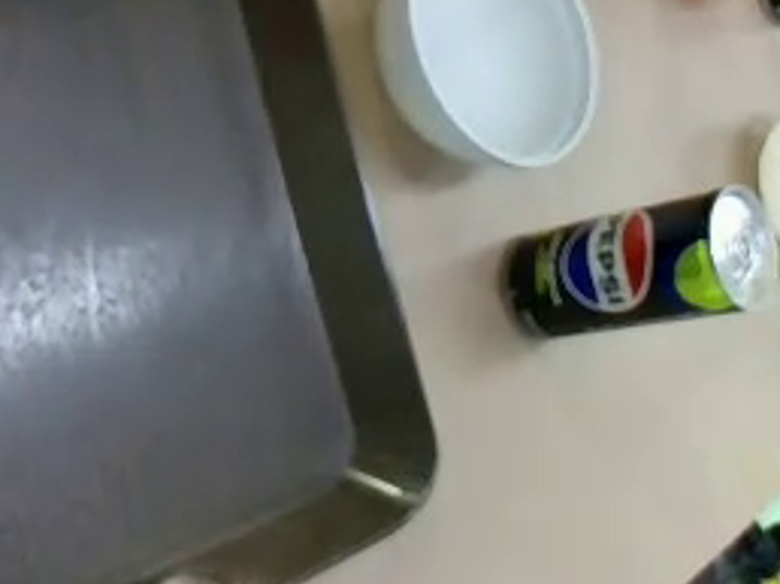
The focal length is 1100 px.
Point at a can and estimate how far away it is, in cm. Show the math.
Pixel: (690, 255)
Endpoints: (632, 210), (648, 321)
Apparent size = √((648 − 632)² + (321 − 210)²) = 112 px
Real size ≈ 4.7 cm
Distance = focal length × real size ÷ apparent size = 1100 × 4.7 ÷ 112 = 46.2 cm
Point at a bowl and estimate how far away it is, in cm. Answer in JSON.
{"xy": [488, 52], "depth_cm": 50.5}
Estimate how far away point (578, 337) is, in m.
0.540
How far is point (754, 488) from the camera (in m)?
0.635
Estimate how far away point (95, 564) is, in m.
0.343
